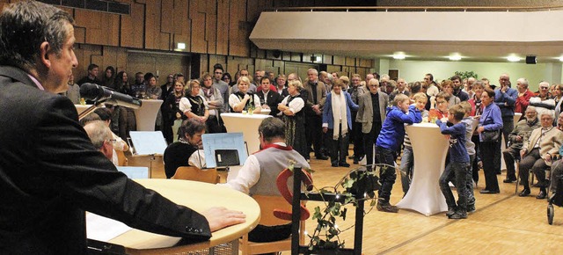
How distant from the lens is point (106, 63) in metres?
12.9

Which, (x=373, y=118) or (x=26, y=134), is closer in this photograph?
(x=26, y=134)

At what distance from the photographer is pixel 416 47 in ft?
50.8

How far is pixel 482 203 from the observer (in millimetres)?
8055

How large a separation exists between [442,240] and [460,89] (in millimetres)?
5396

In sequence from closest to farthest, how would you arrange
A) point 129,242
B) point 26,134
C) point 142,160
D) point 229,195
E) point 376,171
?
point 26,134, point 129,242, point 229,195, point 376,171, point 142,160

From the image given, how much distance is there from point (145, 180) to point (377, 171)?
1.07 meters

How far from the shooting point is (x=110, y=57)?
42.7ft

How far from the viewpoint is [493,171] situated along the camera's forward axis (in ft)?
28.8

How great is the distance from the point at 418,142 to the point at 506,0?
1291 centimetres

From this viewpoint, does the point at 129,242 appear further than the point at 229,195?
No

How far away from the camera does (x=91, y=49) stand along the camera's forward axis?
12.6 m

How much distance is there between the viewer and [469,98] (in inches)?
443

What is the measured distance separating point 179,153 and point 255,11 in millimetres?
11807

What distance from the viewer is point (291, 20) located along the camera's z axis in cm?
1617

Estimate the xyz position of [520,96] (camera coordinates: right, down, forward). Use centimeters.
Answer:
(388, -51, 1123)

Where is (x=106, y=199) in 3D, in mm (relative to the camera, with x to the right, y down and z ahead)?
(-361, 148, 1432)

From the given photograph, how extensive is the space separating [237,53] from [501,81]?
723cm

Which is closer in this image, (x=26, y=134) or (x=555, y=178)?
(x=26, y=134)

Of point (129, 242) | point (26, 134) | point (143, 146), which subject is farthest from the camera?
point (143, 146)

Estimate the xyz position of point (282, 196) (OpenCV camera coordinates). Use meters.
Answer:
(0.01, 0.38, 3.77)

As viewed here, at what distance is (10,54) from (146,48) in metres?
12.6

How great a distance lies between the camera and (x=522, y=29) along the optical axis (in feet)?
47.1
